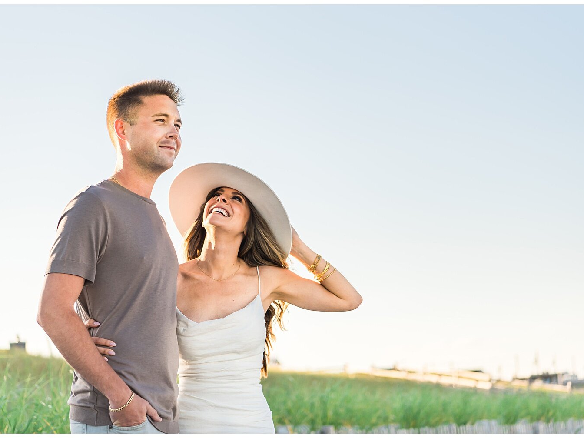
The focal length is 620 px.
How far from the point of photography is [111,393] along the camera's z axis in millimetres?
2075

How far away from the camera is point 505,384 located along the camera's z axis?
9125mm

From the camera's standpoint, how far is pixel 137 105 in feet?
8.10

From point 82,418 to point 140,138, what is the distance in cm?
104

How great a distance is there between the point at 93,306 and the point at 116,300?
9 centimetres

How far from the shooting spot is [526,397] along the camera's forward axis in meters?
8.74

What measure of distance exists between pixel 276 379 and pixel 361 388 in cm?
113

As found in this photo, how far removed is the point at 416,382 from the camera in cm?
888

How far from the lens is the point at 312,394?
727cm

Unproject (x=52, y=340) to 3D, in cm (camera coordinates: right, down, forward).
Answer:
(-78, 40, 202)

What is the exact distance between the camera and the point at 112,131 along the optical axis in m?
2.50

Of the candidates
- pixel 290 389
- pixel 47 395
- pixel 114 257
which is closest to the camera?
pixel 114 257

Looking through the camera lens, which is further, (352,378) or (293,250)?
(352,378)

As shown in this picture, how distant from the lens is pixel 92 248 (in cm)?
209

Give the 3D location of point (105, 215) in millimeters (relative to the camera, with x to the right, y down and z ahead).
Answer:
(-650, -11, 2164)

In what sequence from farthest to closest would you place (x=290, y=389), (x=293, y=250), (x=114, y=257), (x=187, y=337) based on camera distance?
(x=290, y=389), (x=293, y=250), (x=187, y=337), (x=114, y=257)

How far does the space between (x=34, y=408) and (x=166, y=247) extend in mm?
3237

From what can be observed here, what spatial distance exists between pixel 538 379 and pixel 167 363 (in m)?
8.36

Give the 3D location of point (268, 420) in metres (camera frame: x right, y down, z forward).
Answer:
(-0.12, 0.99, 3.05)

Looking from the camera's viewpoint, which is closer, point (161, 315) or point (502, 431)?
point (161, 315)

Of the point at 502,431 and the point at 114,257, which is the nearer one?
the point at 114,257

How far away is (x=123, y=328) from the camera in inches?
85.9

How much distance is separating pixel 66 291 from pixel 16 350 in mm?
4942
